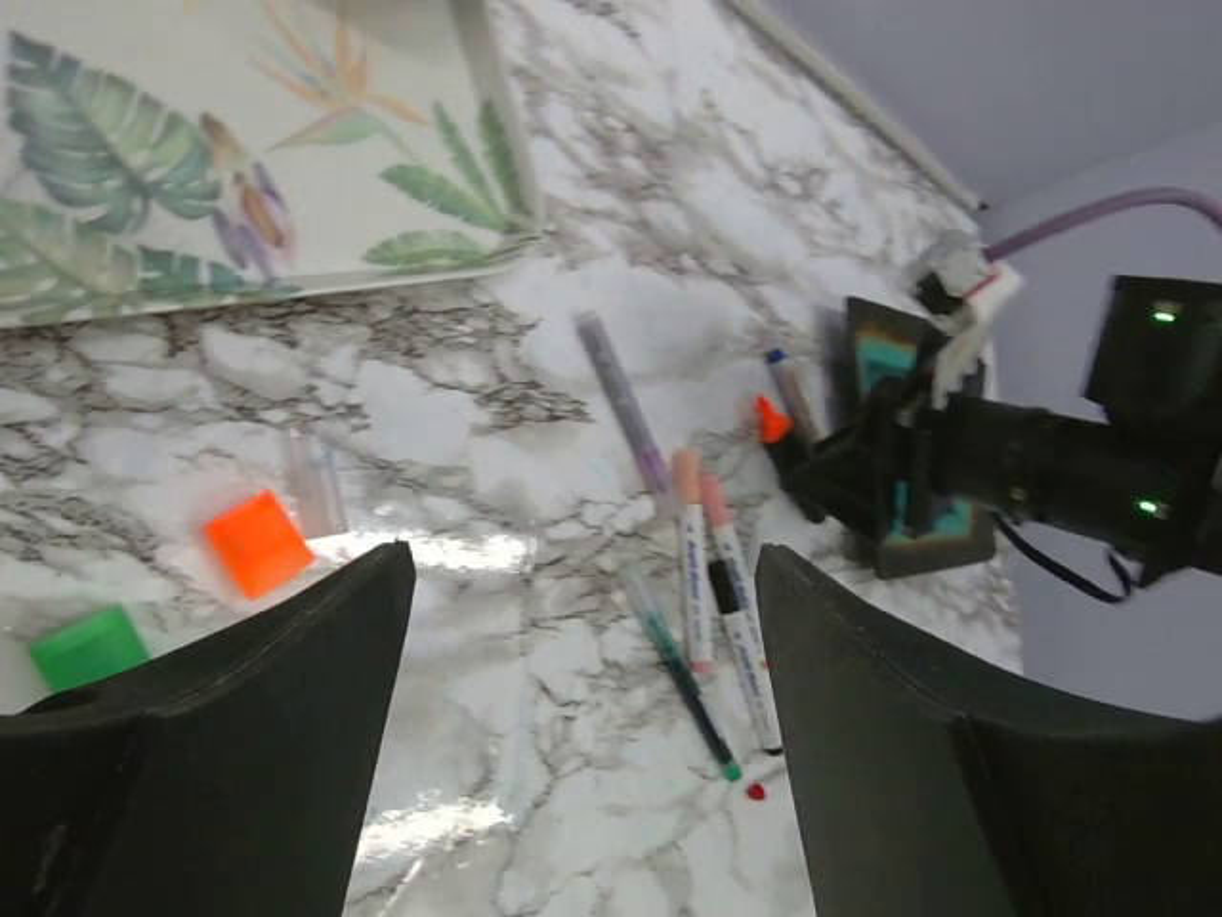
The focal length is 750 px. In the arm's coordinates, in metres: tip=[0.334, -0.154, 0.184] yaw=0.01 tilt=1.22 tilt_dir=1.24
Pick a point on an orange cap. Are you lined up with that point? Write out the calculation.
Orange cap: at (254, 541)
Spot straight below the gripper: (284, 593)
Error right in the image: about -0.016 m
Error up in the image: about 0.017 m
Image right, in the arm's axes = (cos(yaw), sin(yaw)) = (cos(0.01), sin(0.01)) = (1.000, 0.010)
Image up, in the arm's axes = (-sin(yaw), cos(yaw)) = (-0.010, 1.000)
Move = error right * image right + error up * image up = -0.016 * (1.000, 0.010) + 0.017 * (-0.010, 1.000) = (-0.016, 0.017) m
New position = tip + move = (0.334, -0.154) + (-0.016, 0.017) = (0.318, -0.137) m
Length of the move = sqrt((-0.016)^2 + 0.017^2) = 0.023 m
Lined up (within 0.02 m)? 0.023 >= 0.02, so no
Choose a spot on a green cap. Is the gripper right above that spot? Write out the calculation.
Green cap: at (86, 648)
Spot straight below the gripper: (284, 593)
Error right in the image: about -0.061 m
Error up in the image: about -0.018 m
Image right, in the arm's axes = (cos(yaw), sin(yaw)) = (cos(0.01), sin(0.01)) = (1.000, 0.010)
Image up, in the arm's axes = (-sin(yaw), cos(yaw)) = (-0.010, 1.000)
Move = error right * image right + error up * image up = -0.061 * (1.000, 0.010) + (-0.018) * (-0.010, 1.000) = (-0.061, -0.019) m
New position = tip + move = (0.334, -0.154) + (-0.061, -0.019) = (0.273, -0.173) m
Length of the move = sqrt((-0.061)^2 + (-0.019)^2) = 0.064 m
Lined up (within 0.02 m)? 0.064 >= 0.02, so no
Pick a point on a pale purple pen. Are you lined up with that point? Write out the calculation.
Pale purple pen: at (623, 394)
Spot straight below the gripper: (284, 593)
Error right in the image: about 0.161 m
Error up in the image: about 0.109 m
Image right, in the arm's axes = (cos(yaw), sin(yaw)) = (cos(0.01), sin(0.01)) = (1.000, 0.010)
Image up, in the arm's axes = (-sin(yaw), cos(yaw)) = (-0.010, 1.000)
Move = error right * image right + error up * image up = 0.161 * (1.000, 0.010) + 0.109 * (-0.010, 1.000) = (0.160, 0.111) m
New position = tip + move = (0.334, -0.154) + (0.160, 0.111) = (0.494, -0.043) m
Length of the move = sqrt(0.160^2 + 0.111^2) = 0.195 m
Lined up (within 0.02 m)? 0.195 >= 0.02, so no
